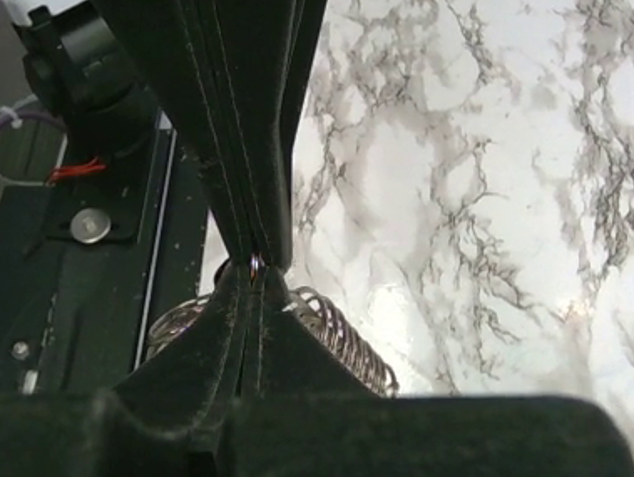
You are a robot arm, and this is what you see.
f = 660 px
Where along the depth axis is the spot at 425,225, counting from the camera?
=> Roughly 49.4 cm
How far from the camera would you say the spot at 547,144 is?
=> Roughly 53.4 cm
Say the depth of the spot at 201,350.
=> Roughly 9.6 cm
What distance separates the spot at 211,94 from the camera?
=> Roughly 12.0 cm
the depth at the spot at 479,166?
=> Roughly 52.2 cm
